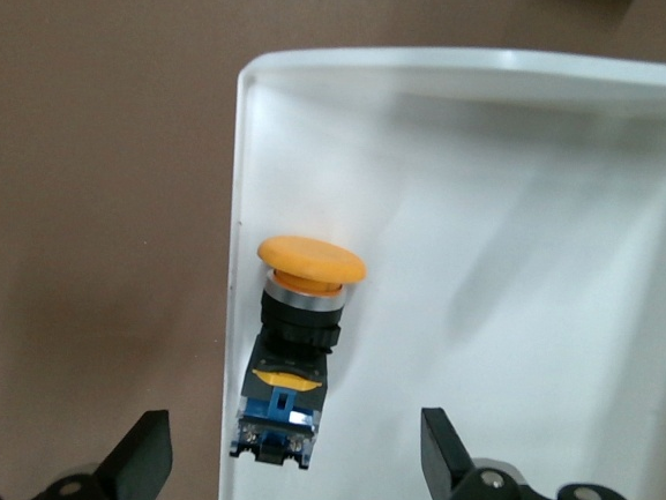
From where this photo was taken, how far away is the button at (294, 346)?
A. 45.1 centimeters B. 22.4 centimeters C. 31.8 centimeters D. 64.0 centimeters
Answer: B
Length of the straight line joining the pulled-out drawer at (507, 266) and point (394, 171)?
A. 8.7 centimeters B. 5.8 centimeters C. 3.9 centimeters
Answer: A
How long would a straight line from point (7, 431) to the button at (294, 346) be?
A. 16.3 centimeters B. 37.8 centimeters C. 10.7 centimeters D. 24.8 centimeters
Answer: B
